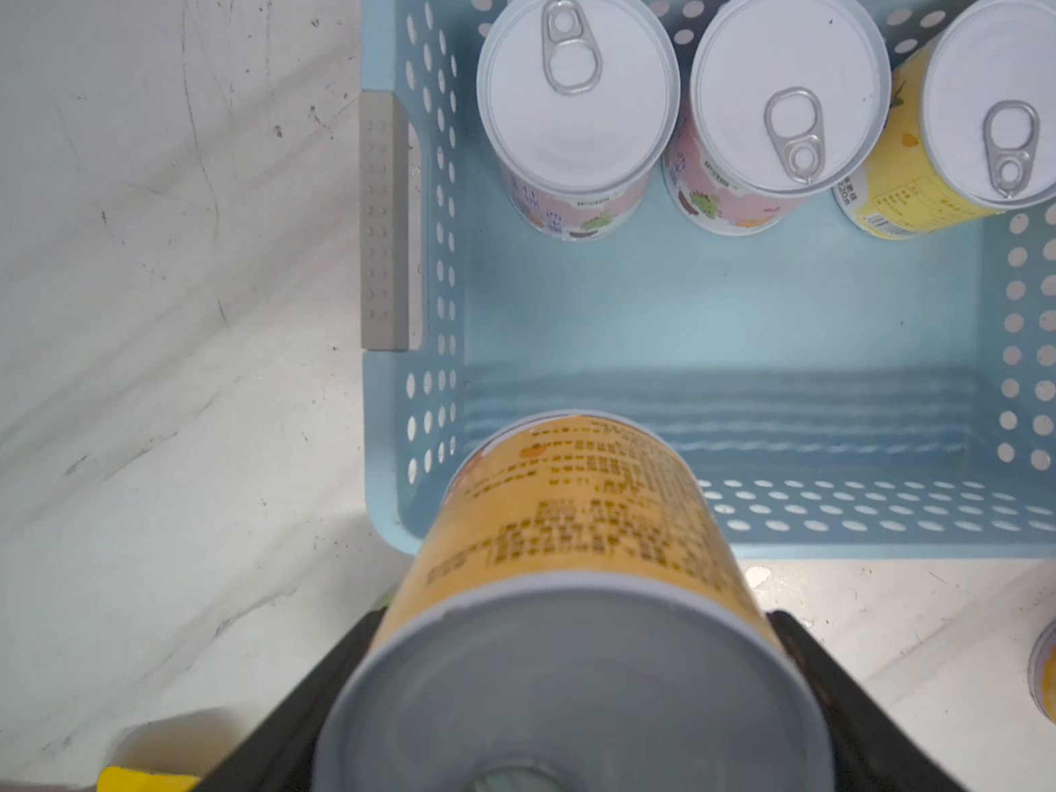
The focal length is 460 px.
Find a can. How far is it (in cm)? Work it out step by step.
Location: (1002, 95)
Opposite edges: (915, 53), (1040, 202)
Size in the image = sqrt((1040 - 915)**2 + (202 - 53)**2) = 194 px
True size ~ 7.3 cm
Depth = focal length * true size / size in the image = 460 * 7.3 / 194 = 17.3 cm
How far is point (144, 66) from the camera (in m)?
0.225
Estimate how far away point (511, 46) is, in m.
0.168
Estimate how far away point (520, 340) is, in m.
0.234
